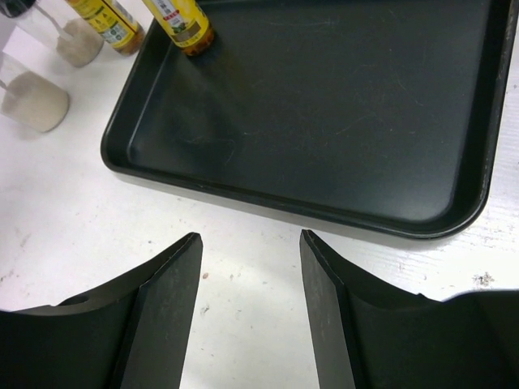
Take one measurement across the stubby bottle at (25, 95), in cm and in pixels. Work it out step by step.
True span: about 6.2 cm
Endpoints: (11, 118), (39, 74)
Apparent span = sqrt((39 - 11)^2 + (118 - 74)^2) = 52 px
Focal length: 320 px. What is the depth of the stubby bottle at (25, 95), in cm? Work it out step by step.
Depth = focal length * true span / apparent span = 320 * 6.2 / 52 = 38.2 cm
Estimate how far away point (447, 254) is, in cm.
20.9
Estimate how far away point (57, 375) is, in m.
0.05
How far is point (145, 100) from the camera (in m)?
0.36
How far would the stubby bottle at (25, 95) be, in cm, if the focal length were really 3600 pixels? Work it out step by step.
Depth = focal length * true span / apparent span = 3600 * 6.2 / 52 = 429.2 cm
